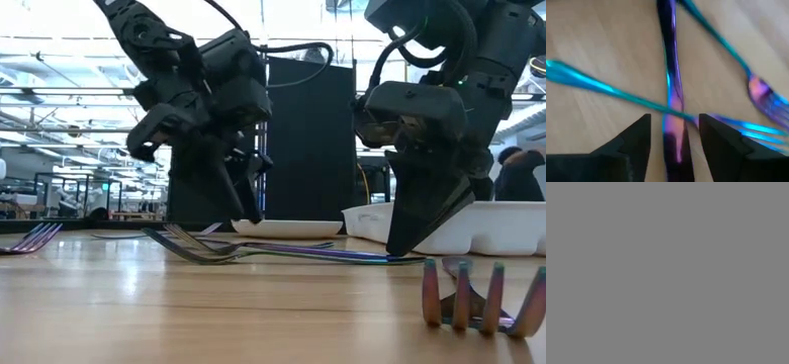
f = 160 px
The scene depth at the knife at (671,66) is 5.7 in.
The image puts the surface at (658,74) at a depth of 5.8 in.
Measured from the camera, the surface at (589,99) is 5.2 in away.
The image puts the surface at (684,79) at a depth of 5.8 in.
